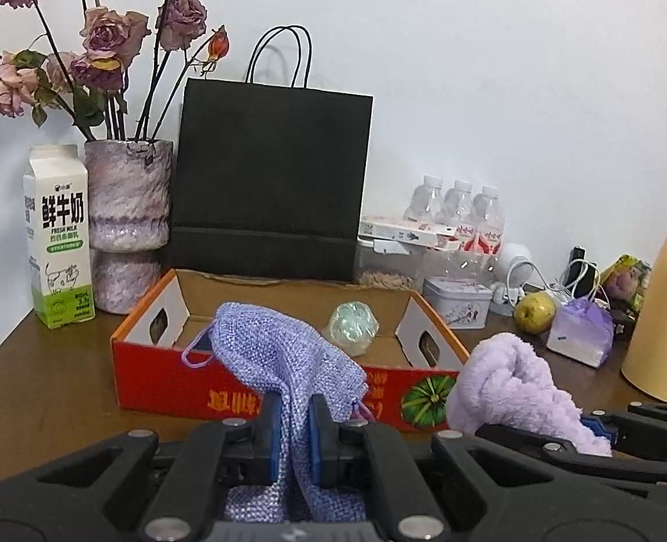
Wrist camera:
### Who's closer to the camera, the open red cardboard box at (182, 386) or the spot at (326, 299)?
open red cardboard box at (182, 386)

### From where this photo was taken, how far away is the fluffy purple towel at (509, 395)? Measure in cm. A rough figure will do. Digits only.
19

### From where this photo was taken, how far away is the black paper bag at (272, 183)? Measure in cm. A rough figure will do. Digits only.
56

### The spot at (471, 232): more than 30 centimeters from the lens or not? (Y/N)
Y.

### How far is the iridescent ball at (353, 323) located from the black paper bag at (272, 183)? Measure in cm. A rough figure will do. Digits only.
21

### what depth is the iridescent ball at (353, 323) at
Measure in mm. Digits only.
506

